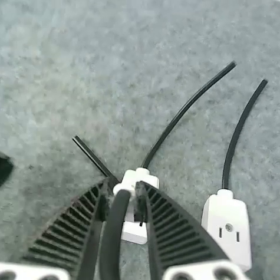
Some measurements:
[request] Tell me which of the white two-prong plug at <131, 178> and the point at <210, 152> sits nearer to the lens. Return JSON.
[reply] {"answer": "white two-prong plug at <131, 178>"}
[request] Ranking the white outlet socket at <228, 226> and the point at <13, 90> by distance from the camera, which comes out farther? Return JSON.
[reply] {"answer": "point at <13, 90>"}
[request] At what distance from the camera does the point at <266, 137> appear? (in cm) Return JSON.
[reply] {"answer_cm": 24.5}
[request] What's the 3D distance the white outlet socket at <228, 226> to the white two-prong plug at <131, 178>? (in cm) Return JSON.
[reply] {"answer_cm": 7.7}
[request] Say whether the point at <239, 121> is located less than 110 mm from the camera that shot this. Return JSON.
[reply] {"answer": false}
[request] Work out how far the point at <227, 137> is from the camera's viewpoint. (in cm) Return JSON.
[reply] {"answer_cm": 24.5}
